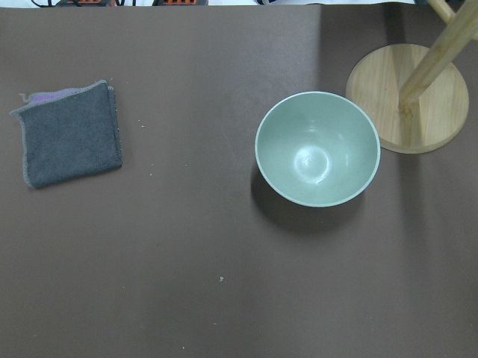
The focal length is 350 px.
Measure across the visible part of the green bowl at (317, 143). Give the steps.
True size ≈ 13.3 cm
Edge pixels: (255, 149), (379, 149)
Apparent size = 379 − 255 = 124 px
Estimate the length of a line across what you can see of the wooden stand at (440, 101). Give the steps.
True size ≈ 13.2 cm
Edge pixels: (410, 44), (457, 133)
Apparent size = √((457 − 410)² + (133 − 44)²) = 101 px
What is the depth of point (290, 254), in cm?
39.9
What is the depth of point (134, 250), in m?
0.411
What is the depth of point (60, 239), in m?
0.421
